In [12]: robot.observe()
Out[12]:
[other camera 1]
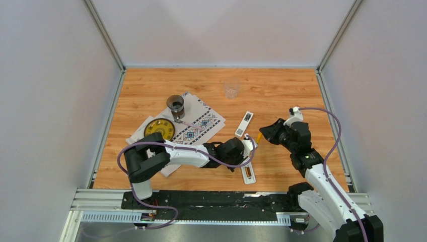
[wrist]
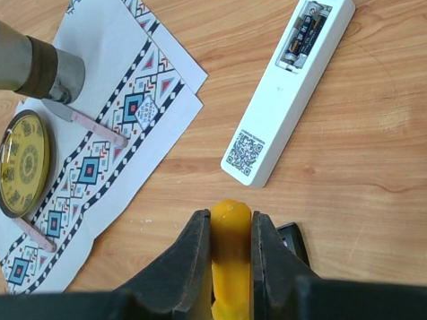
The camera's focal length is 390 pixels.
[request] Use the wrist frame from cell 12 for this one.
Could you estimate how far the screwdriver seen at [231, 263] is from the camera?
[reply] Approx. 0.136 m.
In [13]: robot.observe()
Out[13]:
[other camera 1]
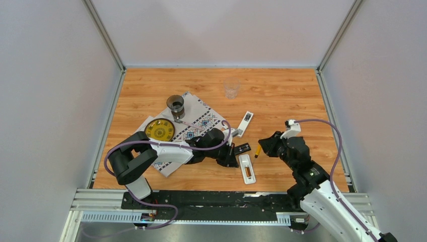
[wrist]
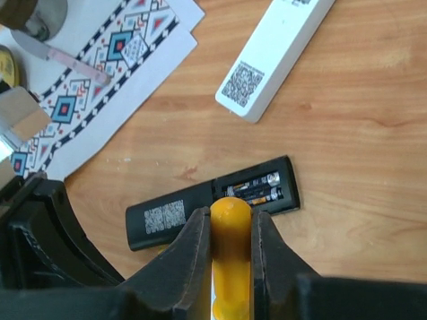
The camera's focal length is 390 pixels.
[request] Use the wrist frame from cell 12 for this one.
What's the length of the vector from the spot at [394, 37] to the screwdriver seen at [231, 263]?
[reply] Approx. 0.198 m.
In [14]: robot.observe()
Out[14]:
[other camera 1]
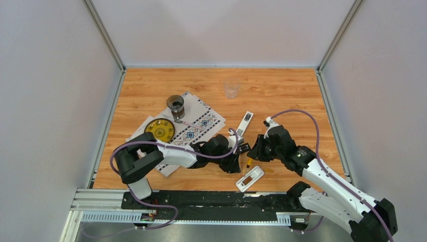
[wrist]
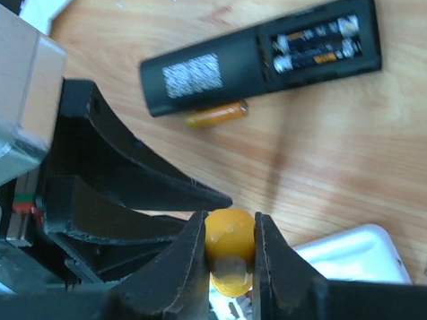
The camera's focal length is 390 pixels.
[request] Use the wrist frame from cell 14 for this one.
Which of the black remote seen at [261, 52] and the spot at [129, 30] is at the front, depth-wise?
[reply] The black remote seen at [261, 52].
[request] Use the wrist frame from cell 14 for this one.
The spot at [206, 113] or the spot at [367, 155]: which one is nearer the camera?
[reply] The spot at [367, 155].
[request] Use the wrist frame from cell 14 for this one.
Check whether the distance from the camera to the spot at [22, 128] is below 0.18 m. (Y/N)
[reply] Y.
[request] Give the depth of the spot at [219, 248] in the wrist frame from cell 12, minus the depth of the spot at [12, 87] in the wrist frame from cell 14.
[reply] 0.036 m.
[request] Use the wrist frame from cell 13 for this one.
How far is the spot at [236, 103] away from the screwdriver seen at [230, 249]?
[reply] Approx. 0.168 m.
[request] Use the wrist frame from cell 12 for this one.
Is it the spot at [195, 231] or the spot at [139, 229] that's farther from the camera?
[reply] The spot at [139, 229].
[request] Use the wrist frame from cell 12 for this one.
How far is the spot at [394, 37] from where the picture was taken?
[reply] Approx. 0.249 m.
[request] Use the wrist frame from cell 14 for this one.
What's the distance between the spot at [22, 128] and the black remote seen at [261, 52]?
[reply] Approx. 0.146 m.
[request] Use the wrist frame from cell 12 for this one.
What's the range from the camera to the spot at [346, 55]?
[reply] Approx. 0.269 m.
